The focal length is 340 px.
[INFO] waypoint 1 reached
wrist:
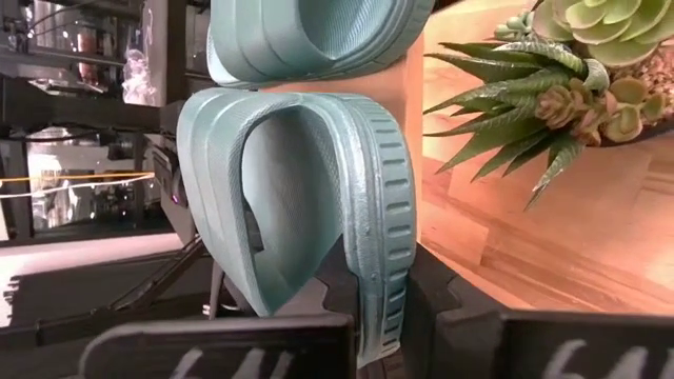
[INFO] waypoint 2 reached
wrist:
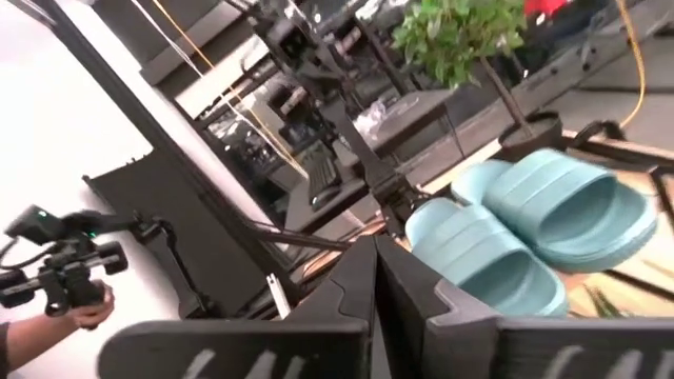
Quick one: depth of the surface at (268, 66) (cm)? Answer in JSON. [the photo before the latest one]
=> {"answer_cm": 18.2}
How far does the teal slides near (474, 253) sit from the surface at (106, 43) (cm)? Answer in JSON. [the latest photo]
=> {"answer_cm": 407.8}
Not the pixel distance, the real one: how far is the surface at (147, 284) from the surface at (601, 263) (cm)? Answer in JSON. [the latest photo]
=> {"answer_cm": 337.4}
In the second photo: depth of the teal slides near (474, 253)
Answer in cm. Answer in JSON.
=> {"answer_cm": 30.7}
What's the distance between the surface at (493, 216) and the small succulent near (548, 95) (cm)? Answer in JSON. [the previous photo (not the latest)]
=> {"answer_cm": 15.7}
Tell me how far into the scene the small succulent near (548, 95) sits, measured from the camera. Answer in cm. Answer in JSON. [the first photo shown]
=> {"answer_cm": 15.3}
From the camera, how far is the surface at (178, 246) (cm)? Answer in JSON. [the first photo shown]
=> {"answer_cm": 348.1}
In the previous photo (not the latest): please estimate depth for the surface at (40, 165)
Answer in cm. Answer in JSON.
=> {"answer_cm": 286.2}
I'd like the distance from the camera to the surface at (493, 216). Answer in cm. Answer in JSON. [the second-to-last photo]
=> {"answer_cm": 29.2}
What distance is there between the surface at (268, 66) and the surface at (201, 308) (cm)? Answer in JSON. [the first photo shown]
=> {"answer_cm": 67.4}
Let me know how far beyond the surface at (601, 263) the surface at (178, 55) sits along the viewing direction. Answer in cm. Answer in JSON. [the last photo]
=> {"answer_cm": 320.9}
